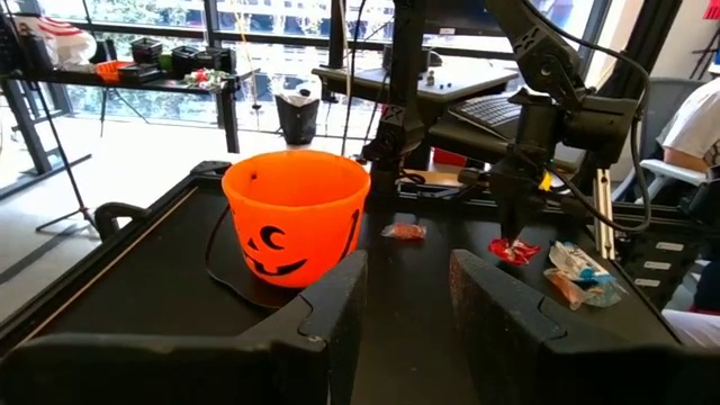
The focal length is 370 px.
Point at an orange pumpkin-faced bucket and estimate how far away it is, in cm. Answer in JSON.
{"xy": [296, 190], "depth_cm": 53.4}
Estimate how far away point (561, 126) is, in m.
0.473
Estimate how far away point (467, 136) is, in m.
0.888
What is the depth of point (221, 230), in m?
0.567
